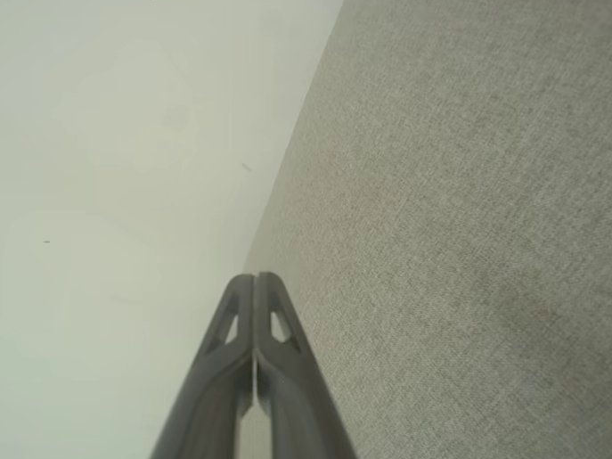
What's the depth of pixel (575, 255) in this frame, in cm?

Around 14.6 centimeters.

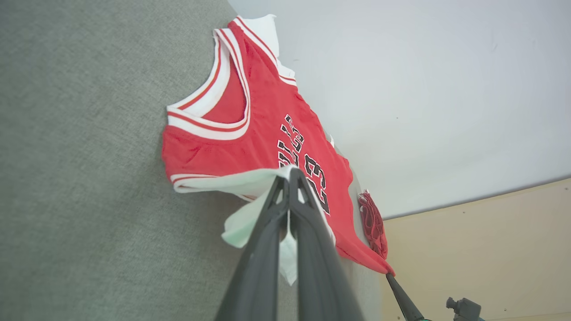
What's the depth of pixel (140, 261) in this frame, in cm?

Around 15.4 centimeters.

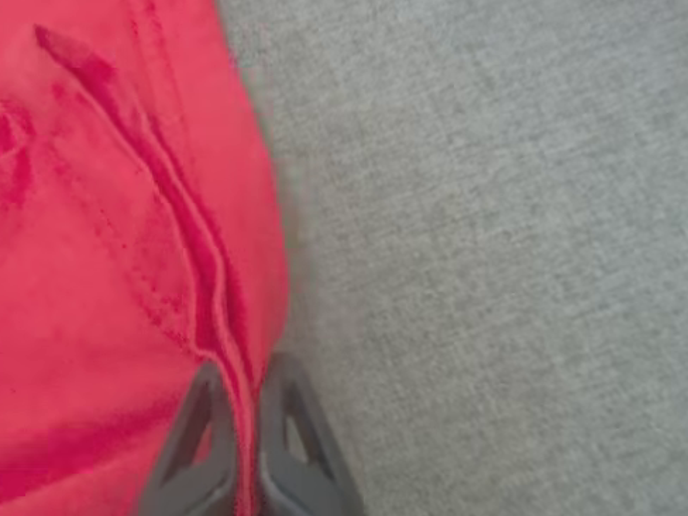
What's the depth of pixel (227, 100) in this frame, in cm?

Around 14.9 centimeters.

